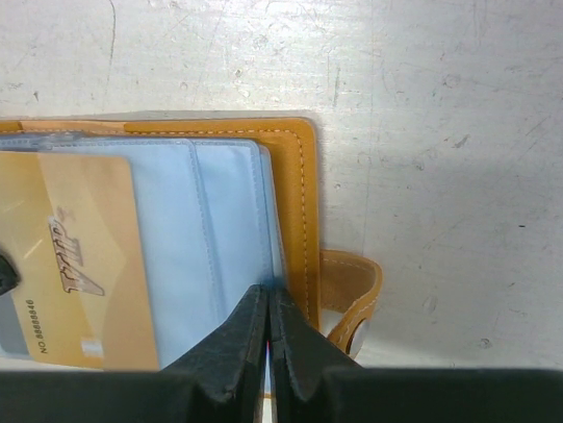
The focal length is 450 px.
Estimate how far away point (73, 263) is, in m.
0.156
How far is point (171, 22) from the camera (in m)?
0.126
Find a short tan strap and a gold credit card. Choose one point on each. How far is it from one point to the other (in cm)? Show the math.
Short tan strap: at (352, 277), depth ≈ 14.2 cm
Gold credit card: at (57, 196), depth ≈ 14.6 cm
Offset in the image plane ≈ 9.8 cm
Depth offset = 14.6 - 14.2 = 0.4 cm
Total distance = sqrt(offset in the image plane^2 + depth offset^2) = sqrt(9.8^2 + 0.4^2) = 9.8 cm
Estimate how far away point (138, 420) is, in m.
0.031
